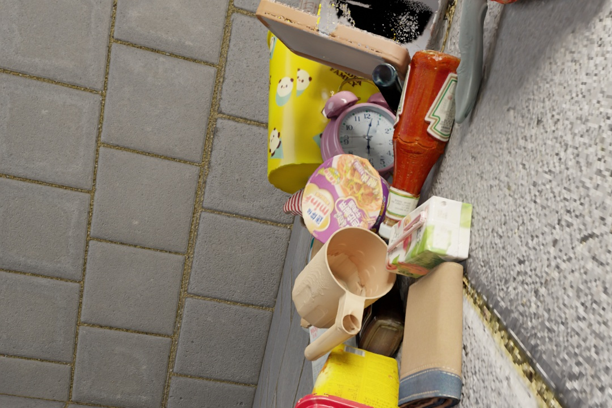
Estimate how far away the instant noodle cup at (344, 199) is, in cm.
65.4
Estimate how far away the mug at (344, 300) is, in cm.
56.7
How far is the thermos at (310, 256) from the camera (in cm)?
105.1
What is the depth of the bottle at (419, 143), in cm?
56.6
